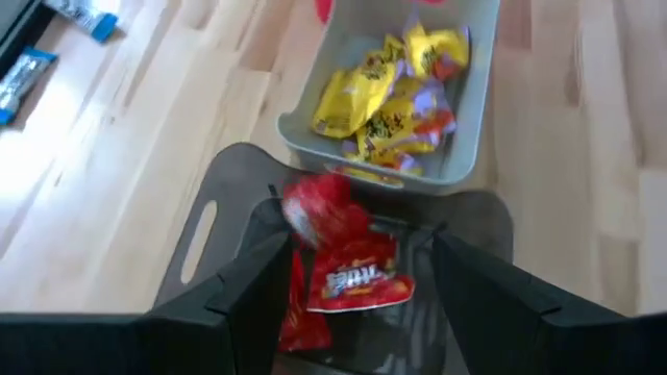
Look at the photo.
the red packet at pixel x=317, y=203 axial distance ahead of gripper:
0.117 m.
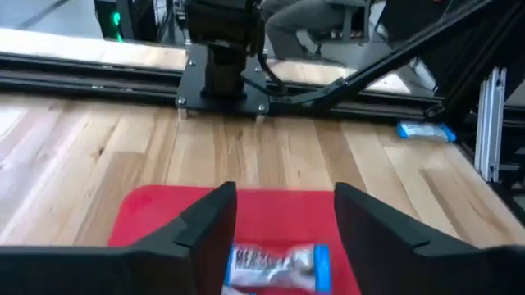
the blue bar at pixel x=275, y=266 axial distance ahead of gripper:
0.069 m.
